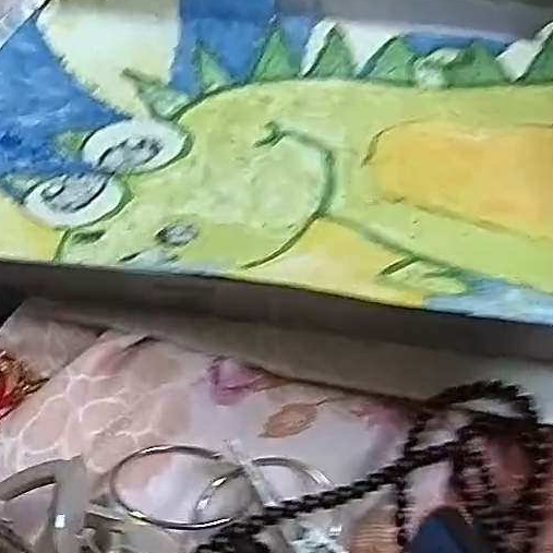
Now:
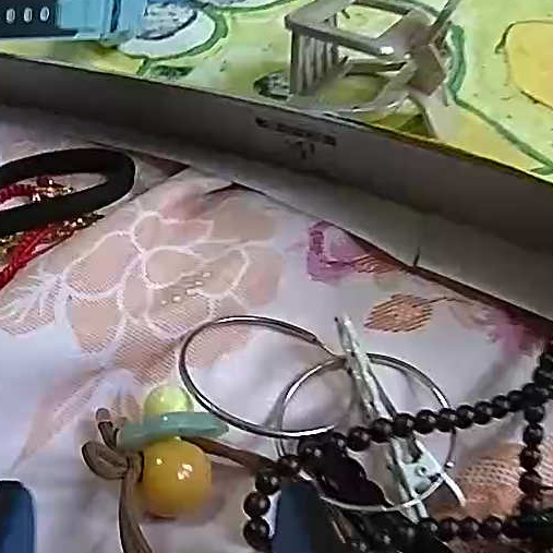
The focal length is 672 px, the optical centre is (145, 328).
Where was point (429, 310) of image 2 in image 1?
[313, 413]
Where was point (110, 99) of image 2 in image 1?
[38, 279]
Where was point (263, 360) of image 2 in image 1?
[181, 476]
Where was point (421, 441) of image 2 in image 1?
[306, 519]
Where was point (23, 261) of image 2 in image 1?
out of view
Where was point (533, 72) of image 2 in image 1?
[398, 173]
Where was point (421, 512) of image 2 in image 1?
out of view
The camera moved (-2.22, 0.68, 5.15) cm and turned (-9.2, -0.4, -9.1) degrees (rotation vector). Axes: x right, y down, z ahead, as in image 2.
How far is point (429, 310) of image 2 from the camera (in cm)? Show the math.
In image 1: (313, 413)
Lens distortion: too large to triangulate
Estimated depth ≈ 17.6 cm
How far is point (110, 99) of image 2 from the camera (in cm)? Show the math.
In image 1: (38, 279)
Lens distortion: too large to triangulate
Estimated depth ≈ 20.5 cm
